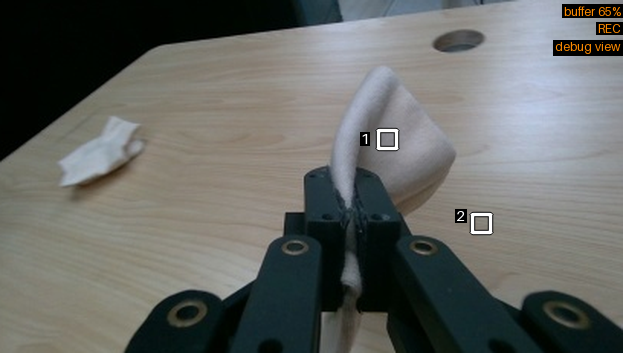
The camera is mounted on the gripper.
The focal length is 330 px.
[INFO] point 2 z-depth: 192 mm
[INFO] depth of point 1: 120 mm
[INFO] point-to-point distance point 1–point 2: 109 mm
